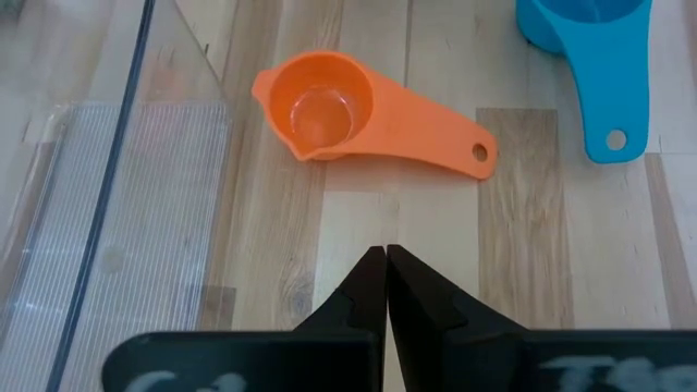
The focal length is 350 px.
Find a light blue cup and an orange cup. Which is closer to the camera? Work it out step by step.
Light blue cup: at (591, 31), depth ≈ 17.7 cm
Orange cup: at (340, 110), depth ≈ 21.1 cm
Comparison: 17.7 < 21.1
Closer: light blue cup
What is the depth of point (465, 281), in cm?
18.2
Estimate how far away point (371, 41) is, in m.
0.229
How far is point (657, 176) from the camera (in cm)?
18.6
